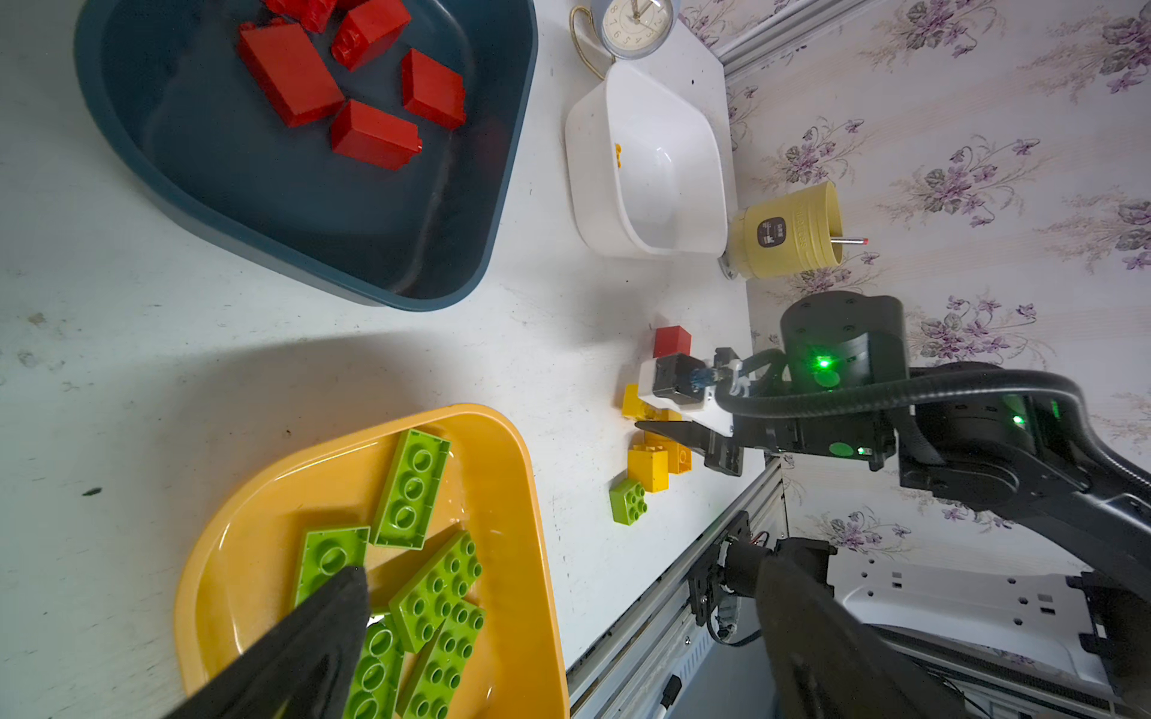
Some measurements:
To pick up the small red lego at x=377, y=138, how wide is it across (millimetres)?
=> 30 mm
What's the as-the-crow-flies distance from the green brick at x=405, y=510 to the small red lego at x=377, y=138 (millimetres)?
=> 207 mm
